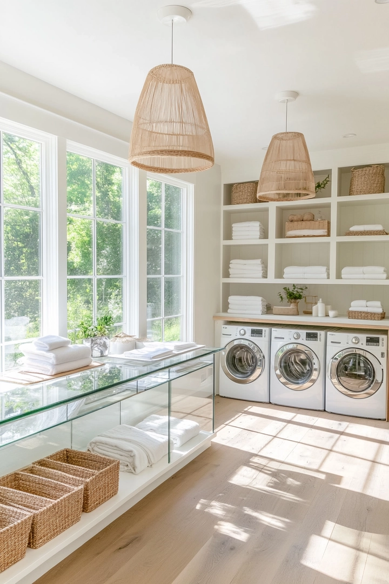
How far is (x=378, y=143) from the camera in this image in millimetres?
4320

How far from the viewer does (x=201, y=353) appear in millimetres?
3174

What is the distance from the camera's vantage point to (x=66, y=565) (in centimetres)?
207

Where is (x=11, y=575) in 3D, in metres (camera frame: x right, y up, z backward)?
(-0.69, -1.06, -1.73)

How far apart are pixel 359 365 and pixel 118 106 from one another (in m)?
3.10

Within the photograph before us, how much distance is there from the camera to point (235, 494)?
2.78 meters

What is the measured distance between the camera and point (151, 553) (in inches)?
85.5

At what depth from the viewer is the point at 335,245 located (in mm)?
4586

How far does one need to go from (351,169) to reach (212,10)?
290 centimetres

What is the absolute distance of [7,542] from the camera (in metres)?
1.74

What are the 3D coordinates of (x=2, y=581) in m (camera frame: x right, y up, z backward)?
(-0.71, -1.06, -1.70)

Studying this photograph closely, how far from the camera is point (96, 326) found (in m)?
3.36

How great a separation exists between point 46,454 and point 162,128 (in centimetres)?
182

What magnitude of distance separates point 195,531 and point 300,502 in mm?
698

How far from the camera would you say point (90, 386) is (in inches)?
84.5

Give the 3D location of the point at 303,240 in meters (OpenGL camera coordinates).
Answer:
(1.11, 0.52, -4.71)

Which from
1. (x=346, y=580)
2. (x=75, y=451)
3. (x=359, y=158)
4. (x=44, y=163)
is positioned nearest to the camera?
(x=346, y=580)

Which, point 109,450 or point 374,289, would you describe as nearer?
point 109,450

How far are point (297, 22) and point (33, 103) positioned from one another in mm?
1611

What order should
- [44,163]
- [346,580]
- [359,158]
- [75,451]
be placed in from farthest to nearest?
[359,158]
[44,163]
[75,451]
[346,580]

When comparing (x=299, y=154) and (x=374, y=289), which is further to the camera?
(x=374, y=289)

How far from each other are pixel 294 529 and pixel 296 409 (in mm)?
2256

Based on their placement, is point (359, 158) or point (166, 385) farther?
point (359, 158)
